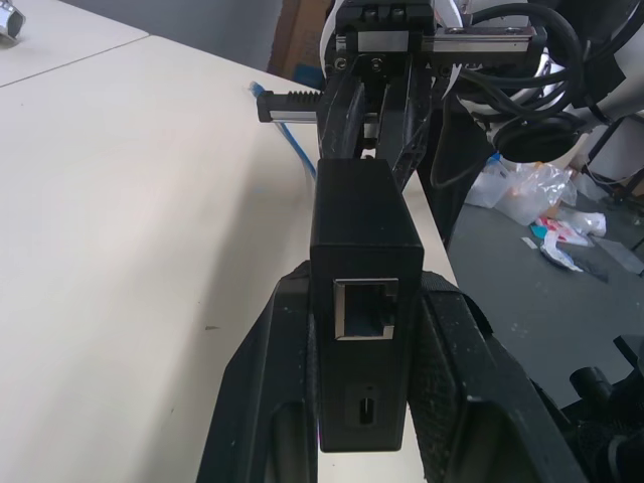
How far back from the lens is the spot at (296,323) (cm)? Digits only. 7.0
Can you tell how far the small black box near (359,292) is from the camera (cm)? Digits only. 7.3
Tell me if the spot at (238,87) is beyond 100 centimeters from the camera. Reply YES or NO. NO.
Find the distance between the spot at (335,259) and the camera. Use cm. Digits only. 7.0
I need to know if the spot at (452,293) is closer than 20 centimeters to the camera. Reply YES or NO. YES.
